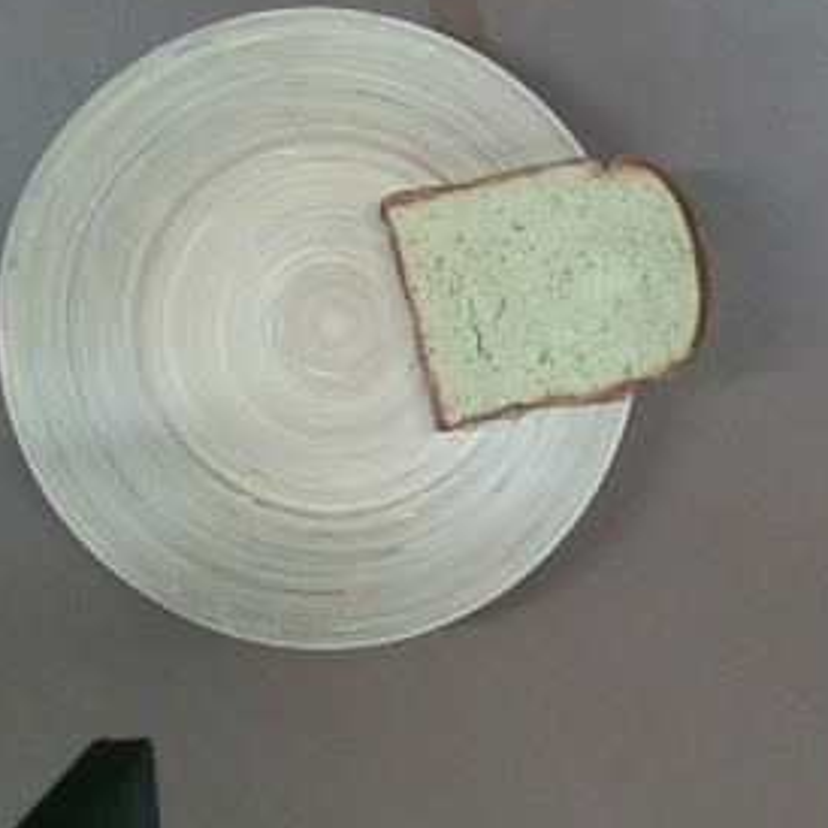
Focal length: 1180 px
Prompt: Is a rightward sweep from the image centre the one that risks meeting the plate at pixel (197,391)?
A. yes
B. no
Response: B

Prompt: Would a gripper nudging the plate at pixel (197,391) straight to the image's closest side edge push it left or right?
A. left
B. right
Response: A

